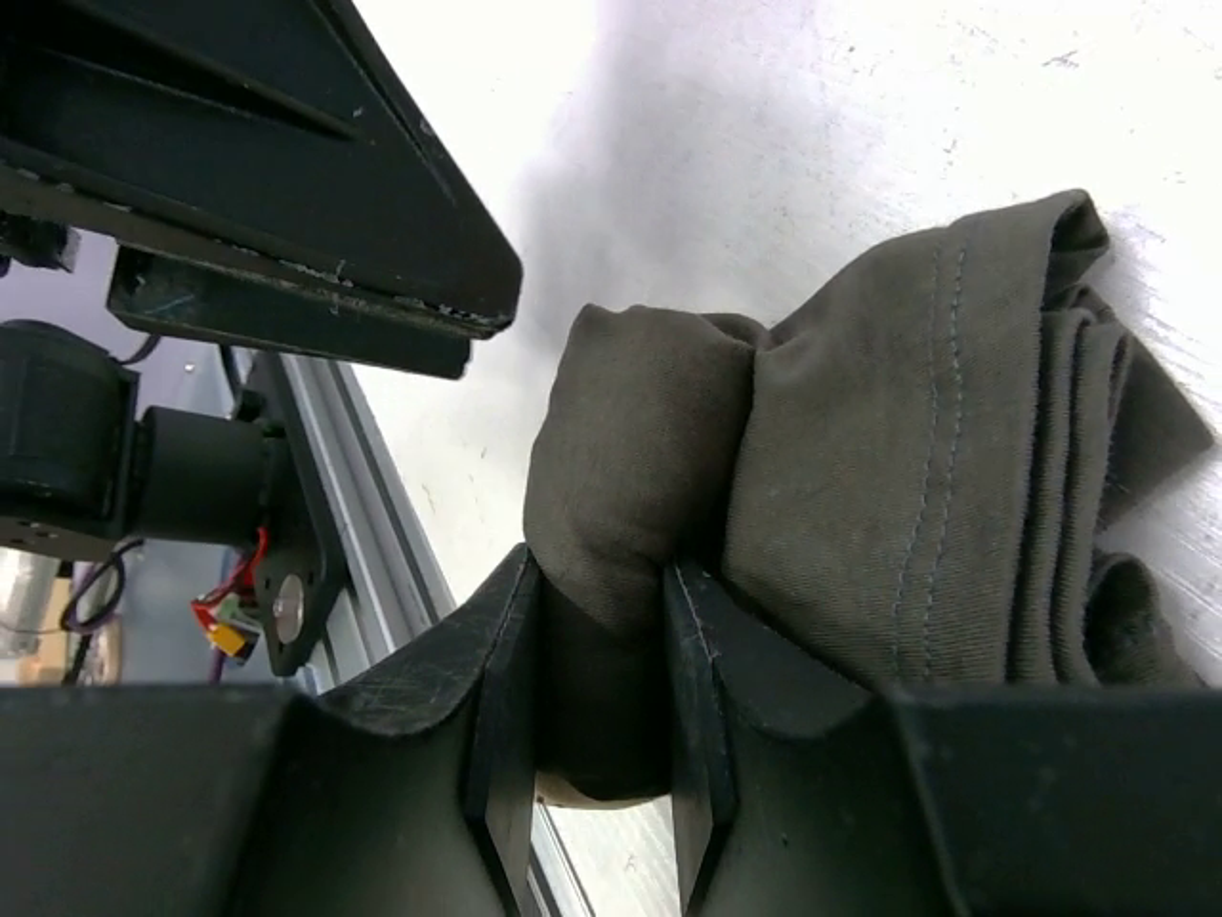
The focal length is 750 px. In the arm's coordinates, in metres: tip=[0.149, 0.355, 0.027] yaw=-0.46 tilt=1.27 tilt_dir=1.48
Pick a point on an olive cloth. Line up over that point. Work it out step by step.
Olive cloth: pixel (905, 459)
Going straight down, the gripper lands at: (687, 559)
Error right in the picture ≈ 0.067 m
Error up in the picture ≈ 0.007 m
Picture right, in the arm's axes = (cos(yaw), sin(yaw)) = (cos(-0.46), sin(-0.46)) = (0.896, -0.444)
Picture up, in the arm's axes = (-sin(yaw), cos(yaw)) = (0.444, 0.896)
Move = error right · picture right + error up · picture up = 0.067 · (0.896, -0.444) + 0.007 · (0.444, 0.896) = (0.063, -0.023) m
Target = tip + move = (0.149, 0.355) + (0.063, -0.023) = (0.212, 0.332) m
Distance to move = √(0.063² + (-0.023)²) = 0.067 m
Lined up to begin with (within 0.02 m)? 0.067 ≥ 0.02, so no
